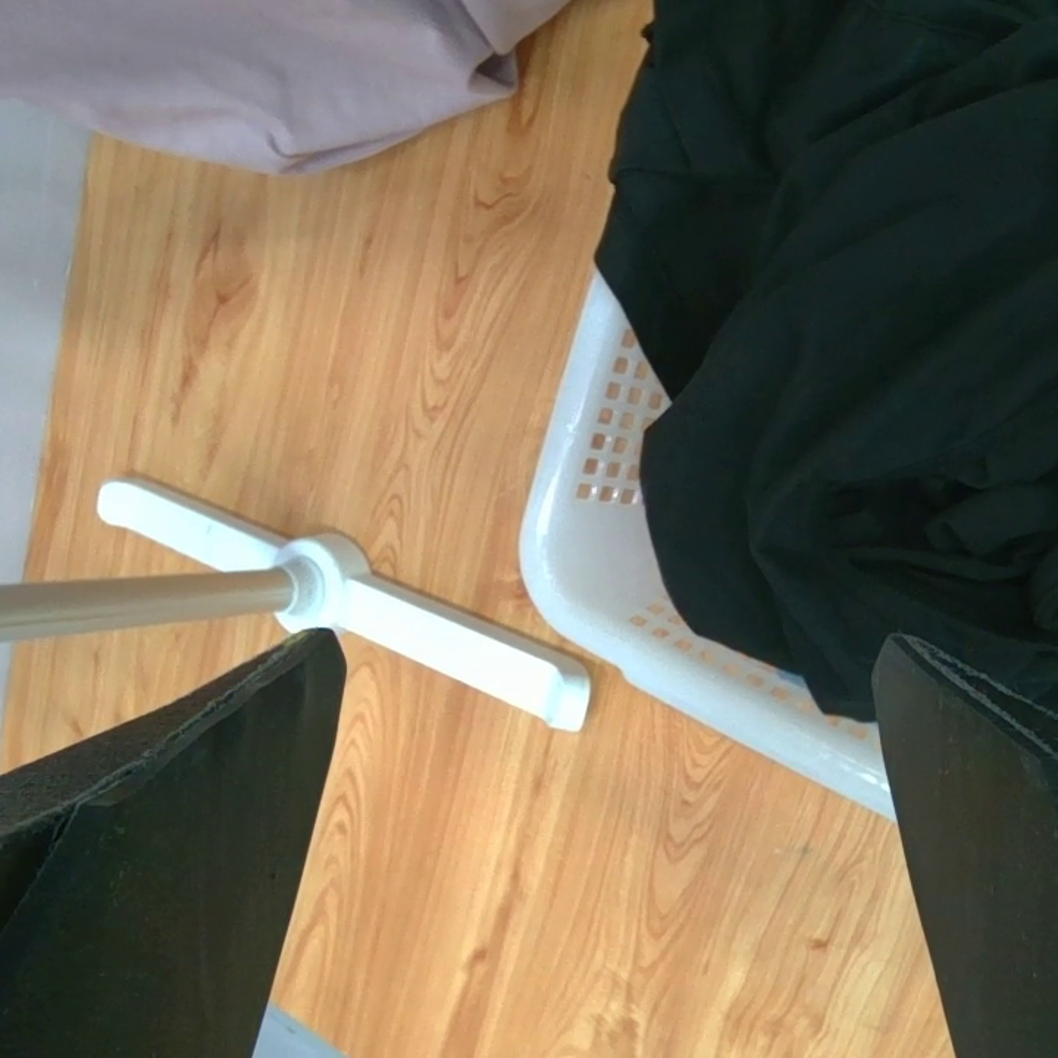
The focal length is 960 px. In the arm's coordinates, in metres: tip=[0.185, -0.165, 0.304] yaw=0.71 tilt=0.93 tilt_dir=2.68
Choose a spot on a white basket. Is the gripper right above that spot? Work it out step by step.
White basket: at (587, 443)
Going straight down, the gripper lands at: (873, 579)
Offset right in the picture ≈ -0.116 m
Offset up in the picture ≈ 0.047 m
Picture right, in the arm's axes = (cos(yaw), sin(yaw)) = (cos(0.71), sin(0.71)) = (0.758, 0.652)
Picture up, in the arm's axes = (-sin(yaw), cos(yaw)) = (-0.652, 0.758)
Move = offset right · picture right + offset up · picture up = -0.116 · (0.758, 0.652) + 0.047 · (-0.652, 0.758) = (-0.119, -0.040) m
New position = tip + move = (0.185, -0.165) + (-0.119, -0.040) = (0.066, -0.205) m
Length of the move = √((-0.119)² + (-0.040)²) = 0.126 m
Lined up (within 0.02 m)? 0.126 ≥ 0.02, so no
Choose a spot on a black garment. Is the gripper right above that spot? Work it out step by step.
Black garment: at (1007, 331)
Going straight down, the gripper lands at: (873, 579)
Offset right in the picture ≈ 0.043 m
Offset up in the picture ≈ 0.070 m
Picture right, in the arm's axes = (cos(yaw), sin(yaw)) = (cos(0.71), sin(0.71)) = (0.758, 0.652)
Picture up, in the arm's axes = (-sin(yaw), cos(yaw)) = (-0.652, 0.758)
Move = offset right · picture right + offset up · picture up = 0.043 · (0.758, 0.652) + 0.070 · (-0.652, 0.758) = (-0.013, 0.081) m
New position = tip + move = (0.185, -0.165) + (-0.013, 0.081) = (0.172, -0.084) m
Length of the move = √((-0.013)² + 0.081²) = 0.082 m
Lined up (within 0.02 m)? 0.082 ≥ 0.02, so no
